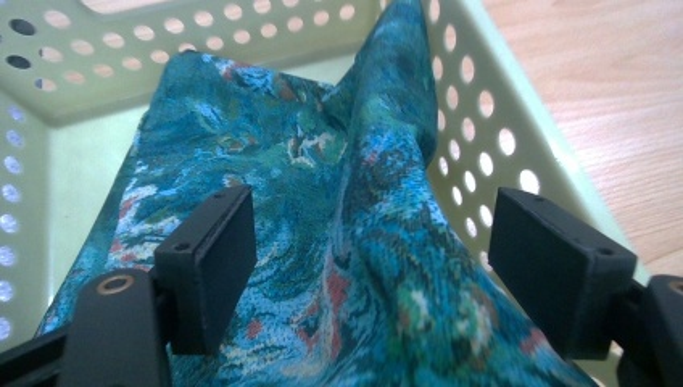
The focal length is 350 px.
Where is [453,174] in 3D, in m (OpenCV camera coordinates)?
(0.048, -0.008, 0.148)

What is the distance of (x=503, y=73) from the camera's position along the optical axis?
105mm

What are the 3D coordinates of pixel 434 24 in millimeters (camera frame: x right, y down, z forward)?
(36, -65, 134)

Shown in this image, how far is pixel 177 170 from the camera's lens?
0.513 ft

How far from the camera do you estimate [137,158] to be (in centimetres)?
16.4

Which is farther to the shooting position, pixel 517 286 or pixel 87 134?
pixel 87 134

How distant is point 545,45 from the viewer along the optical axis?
212 millimetres

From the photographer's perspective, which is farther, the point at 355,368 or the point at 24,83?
the point at 24,83

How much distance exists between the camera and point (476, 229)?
0.465 ft

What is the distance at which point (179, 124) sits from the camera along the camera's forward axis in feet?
0.584

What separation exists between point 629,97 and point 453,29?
145 millimetres

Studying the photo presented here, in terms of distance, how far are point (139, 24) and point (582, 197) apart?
19.7 cm

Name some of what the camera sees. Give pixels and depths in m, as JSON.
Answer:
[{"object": "green basket", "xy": [517, 121], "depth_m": 0.103}]

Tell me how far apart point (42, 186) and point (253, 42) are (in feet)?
0.436

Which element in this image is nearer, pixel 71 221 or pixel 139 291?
pixel 139 291

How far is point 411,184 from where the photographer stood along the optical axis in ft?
0.220

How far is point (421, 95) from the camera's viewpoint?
0.108 meters

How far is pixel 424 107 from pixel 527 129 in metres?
0.030
